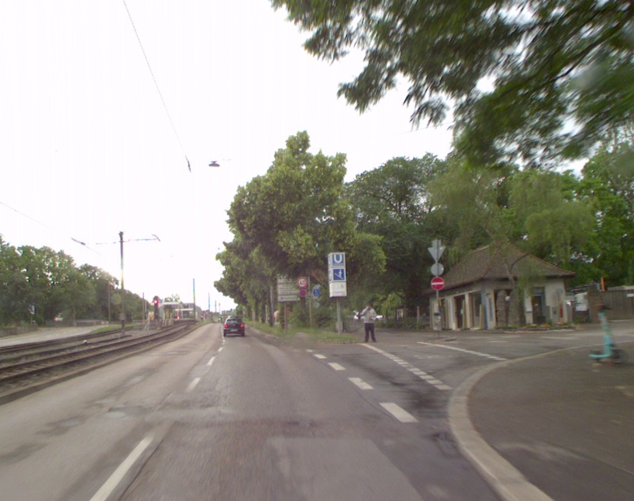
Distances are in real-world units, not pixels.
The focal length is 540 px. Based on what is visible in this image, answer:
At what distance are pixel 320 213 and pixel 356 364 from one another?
17803 millimetres

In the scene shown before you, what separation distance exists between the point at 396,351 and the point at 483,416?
10147 millimetres

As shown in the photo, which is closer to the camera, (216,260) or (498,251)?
(498,251)

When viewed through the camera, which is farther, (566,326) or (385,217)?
(385,217)

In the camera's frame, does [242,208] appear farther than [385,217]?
No

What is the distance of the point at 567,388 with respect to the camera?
9.33 metres

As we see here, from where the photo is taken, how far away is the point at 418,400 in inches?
356

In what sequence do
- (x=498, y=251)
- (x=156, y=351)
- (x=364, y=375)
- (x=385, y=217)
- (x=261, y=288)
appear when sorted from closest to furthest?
(x=364, y=375), (x=156, y=351), (x=498, y=251), (x=385, y=217), (x=261, y=288)

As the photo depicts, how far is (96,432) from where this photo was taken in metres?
6.41

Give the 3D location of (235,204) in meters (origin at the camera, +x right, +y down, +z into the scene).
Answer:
(-4.87, -2.54, 31.22)

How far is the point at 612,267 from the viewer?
2566 inches

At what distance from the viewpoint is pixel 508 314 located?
33206mm

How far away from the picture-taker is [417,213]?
53.3 m

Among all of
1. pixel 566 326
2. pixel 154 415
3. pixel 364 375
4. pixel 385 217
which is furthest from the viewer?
pixel 385 217

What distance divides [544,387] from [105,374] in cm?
979

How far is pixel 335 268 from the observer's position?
27116mm

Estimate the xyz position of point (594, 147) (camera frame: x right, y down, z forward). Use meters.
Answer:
(3.29, -1.19, 7.16)

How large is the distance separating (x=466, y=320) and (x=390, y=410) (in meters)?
31.1

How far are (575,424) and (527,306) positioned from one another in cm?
3084

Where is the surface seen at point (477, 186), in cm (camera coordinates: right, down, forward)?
(868, -336, 3188)

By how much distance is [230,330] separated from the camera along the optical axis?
39912mm

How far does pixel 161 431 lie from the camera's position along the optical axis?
21.3 ft

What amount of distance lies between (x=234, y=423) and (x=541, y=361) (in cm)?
841
